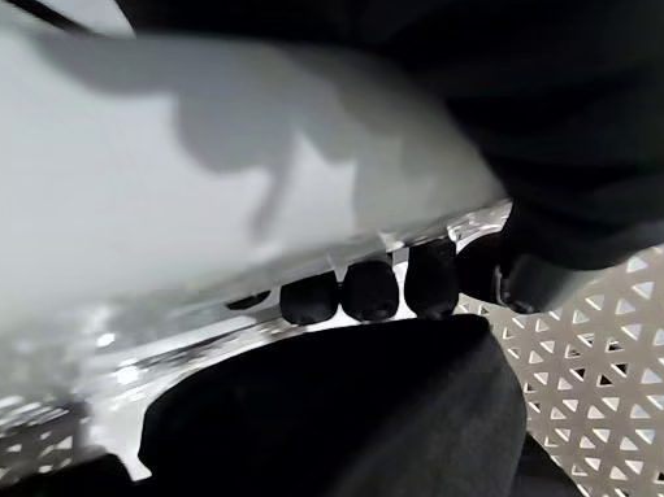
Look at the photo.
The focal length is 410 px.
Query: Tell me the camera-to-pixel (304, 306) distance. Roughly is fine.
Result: 11 centimetres.
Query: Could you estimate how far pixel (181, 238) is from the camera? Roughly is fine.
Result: 6 centimetres.
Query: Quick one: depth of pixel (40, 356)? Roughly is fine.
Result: 7 centimetres.
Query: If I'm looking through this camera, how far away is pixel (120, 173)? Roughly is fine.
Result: 5 centimetres.
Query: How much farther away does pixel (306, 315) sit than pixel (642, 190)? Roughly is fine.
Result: 5 centimetres.
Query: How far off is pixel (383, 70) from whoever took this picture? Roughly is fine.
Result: 7 centimetres.
